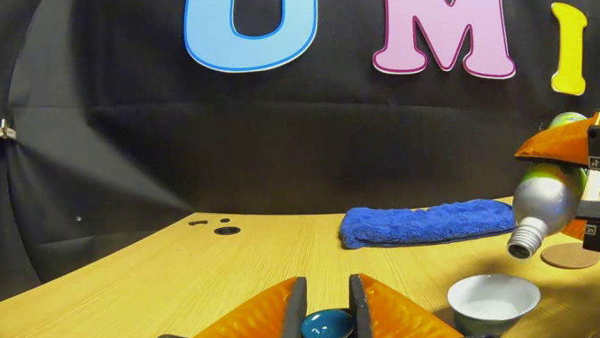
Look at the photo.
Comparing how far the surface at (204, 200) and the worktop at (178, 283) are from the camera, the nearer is the worktop at (178, 283).
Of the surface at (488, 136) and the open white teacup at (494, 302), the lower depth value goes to the open white teacup at (494, 302).
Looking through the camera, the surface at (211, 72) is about 55.2 centimetres away.
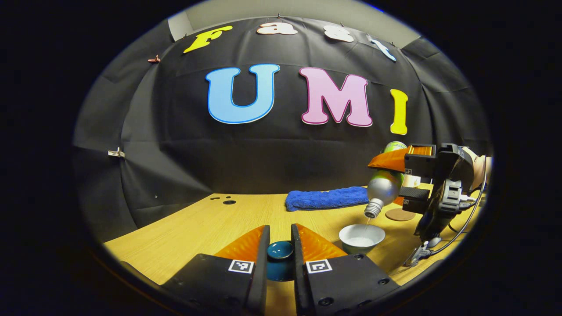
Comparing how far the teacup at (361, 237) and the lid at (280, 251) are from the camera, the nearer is the lid.
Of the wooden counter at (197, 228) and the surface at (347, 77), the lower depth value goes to the wooden counter at (197, 228).
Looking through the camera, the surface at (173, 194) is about 54.4 centimetres away.
